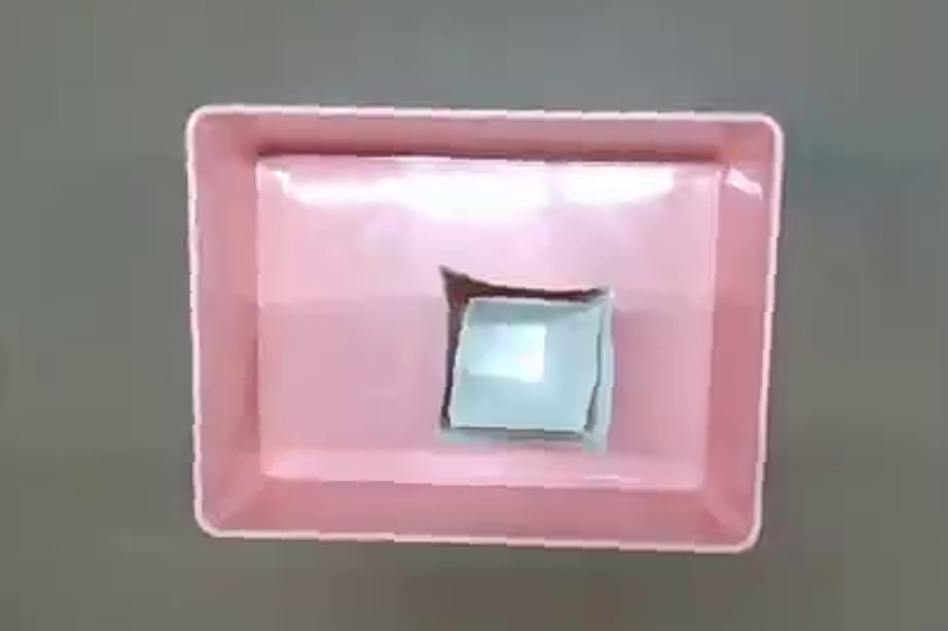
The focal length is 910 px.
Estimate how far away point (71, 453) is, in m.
0.620
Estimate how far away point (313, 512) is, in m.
0.550
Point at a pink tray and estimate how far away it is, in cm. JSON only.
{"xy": [238, 327], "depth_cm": 56.4}
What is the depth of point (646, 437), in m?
0.601
